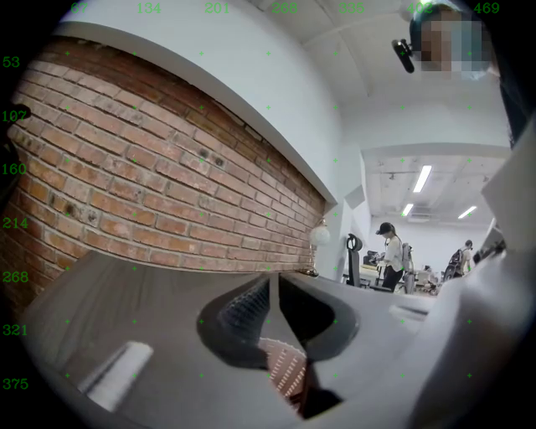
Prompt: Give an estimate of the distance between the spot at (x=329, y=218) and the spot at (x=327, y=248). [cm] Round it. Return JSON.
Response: {"result_cm": 29}

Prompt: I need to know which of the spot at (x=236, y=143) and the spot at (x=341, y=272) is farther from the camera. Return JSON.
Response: {"result": "spot at (x=341, y=272)"}

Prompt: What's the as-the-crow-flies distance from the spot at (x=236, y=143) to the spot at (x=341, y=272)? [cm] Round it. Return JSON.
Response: {"result_cm": 140}

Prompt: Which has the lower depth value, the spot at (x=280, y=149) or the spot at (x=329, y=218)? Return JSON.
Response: {"result": "spot at (x=280, y=149)"}

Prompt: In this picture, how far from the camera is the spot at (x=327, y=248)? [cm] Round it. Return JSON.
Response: {"result_cm": 107}

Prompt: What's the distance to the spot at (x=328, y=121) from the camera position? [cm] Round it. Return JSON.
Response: {"result_cm": 100}

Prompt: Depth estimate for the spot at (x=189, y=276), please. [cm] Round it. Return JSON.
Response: {"result_cm": 36}

